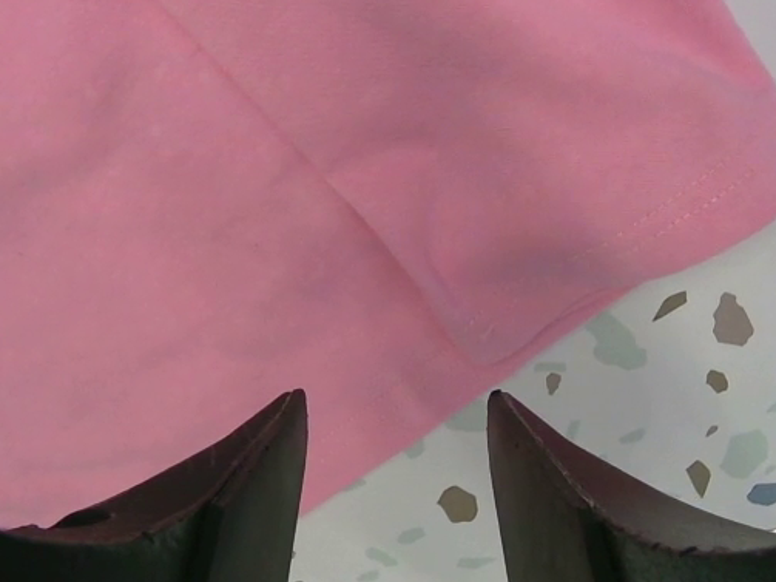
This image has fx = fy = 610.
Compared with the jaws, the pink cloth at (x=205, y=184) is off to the left.
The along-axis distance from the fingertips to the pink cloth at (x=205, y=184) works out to 2.4 in.
